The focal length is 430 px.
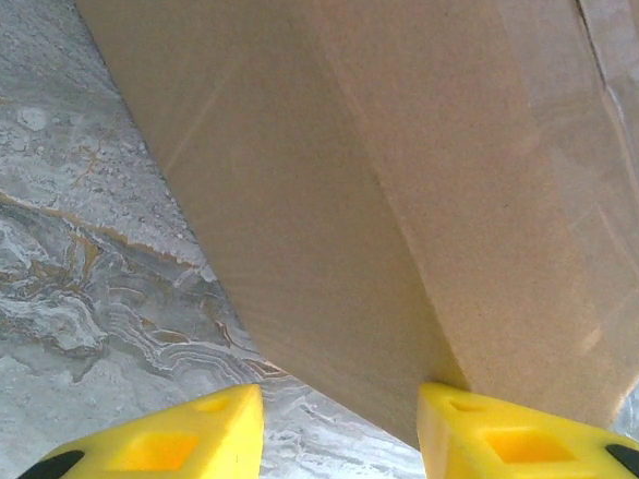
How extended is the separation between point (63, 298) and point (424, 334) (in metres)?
0.170

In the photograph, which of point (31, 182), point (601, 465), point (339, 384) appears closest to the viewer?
point (601, 465)

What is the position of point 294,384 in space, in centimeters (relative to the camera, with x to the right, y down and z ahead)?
(-1.3, 8.0, 23.5)

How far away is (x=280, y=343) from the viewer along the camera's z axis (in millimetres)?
183

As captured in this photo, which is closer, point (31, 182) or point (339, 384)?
point (339, 384)

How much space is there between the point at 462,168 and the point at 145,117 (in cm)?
15.2

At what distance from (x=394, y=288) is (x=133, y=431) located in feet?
0.178

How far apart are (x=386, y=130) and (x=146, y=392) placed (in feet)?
0.594

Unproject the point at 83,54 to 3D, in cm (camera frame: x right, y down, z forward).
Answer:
(-10.9, -8.6, 20.2)

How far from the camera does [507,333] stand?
87 mm

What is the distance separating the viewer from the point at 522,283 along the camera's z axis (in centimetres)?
9.0

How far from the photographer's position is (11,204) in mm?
185

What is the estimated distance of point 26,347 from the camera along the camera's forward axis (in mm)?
183

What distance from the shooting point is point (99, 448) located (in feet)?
0.212

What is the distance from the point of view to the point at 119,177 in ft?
0.670

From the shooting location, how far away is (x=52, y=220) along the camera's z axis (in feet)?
0.627

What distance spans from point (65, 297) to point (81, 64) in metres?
0.107

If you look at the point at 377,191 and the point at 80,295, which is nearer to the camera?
the point at 377,191

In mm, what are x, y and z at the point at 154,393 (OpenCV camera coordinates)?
(-78, 73, 204)

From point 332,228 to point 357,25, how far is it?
0.044 m

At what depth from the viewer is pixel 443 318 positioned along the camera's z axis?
8.1cm

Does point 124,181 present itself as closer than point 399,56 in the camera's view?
No

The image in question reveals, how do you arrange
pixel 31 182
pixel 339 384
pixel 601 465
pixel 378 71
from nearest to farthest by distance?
1. pixel 601 465
2. pixel 378 71
3. pixel 339 384
4. pixel 31 182
